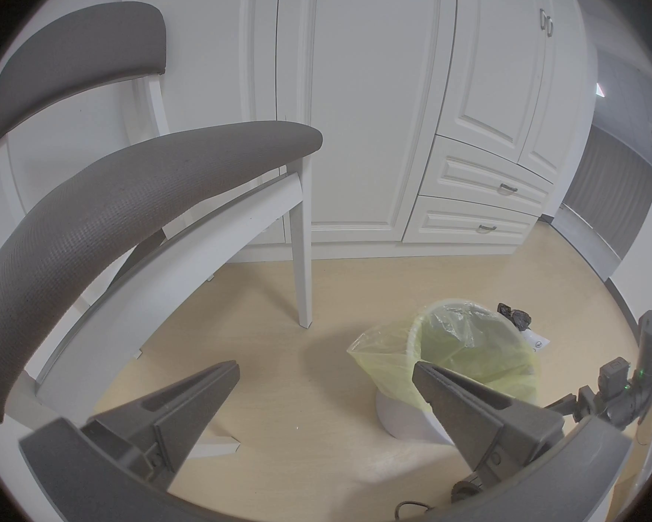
estimated depth of the spot at pixel (314, 176): 18.7 inches
true distance the spot at pixel (326, 250) to the spot at pixel (289, 303): 8.9 inches
line length the spot at pixel (450, 206) to the spot at pixel (258, 287): 27.1 inches
the spot at pixel (258, 287) distance from viewpoint: 22.7 inches
depth to the spot at pixel (450, 206): 22.6 inches
the spot at pixel (314, 176)–the spot at pixel (167, 366) distance: 24.5 inches
depth at the spot at pixel (289, 303): 21.3 inches
